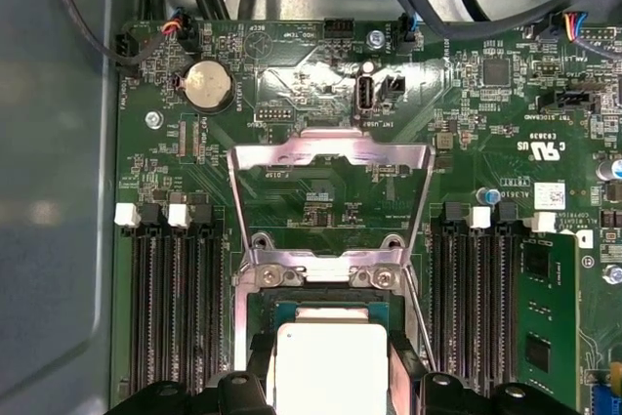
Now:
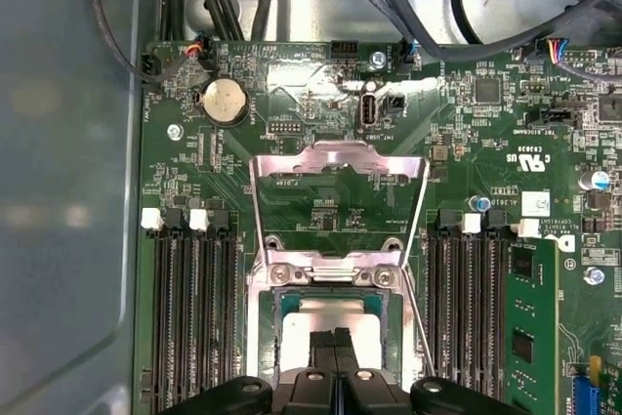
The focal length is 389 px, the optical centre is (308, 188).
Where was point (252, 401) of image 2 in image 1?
on the gripper
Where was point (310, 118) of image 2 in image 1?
[301, 104]
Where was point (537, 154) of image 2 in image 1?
[551, 142]
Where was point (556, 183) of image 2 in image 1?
[571, 173]
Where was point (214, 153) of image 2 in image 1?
[197, 143]
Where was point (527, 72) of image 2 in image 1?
[540, 52]
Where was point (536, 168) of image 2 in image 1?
[550, 157]
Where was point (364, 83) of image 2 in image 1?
[361, 64]
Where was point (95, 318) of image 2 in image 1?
[62, 326]
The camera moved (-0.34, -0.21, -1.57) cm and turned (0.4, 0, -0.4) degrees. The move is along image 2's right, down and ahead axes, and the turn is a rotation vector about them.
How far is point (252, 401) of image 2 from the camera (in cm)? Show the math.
Same point in image 1: it moves with the camera, so can't triangulate
Estimated depth: about 9.4 cm
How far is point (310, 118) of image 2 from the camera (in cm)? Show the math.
Same point in image 1: (301, 104)
Lens distortion: small
With the camera's turn undone = (301, 104) rotated by (-0.4, 0, 0.4) degrees = (302, 107)
Shift in y = 107 - 118 = -11 px
Pixels from centre = 107 - 188 = -81 px
Depth = (focal length * move down - pixels from centre * move ahead) / shift = (389 * (-0.21) - (-81) * (-1.57)) / (-11) = (-81.69 - 127.17) / (-11) = -208.86 / (-11) = 19.0 cm
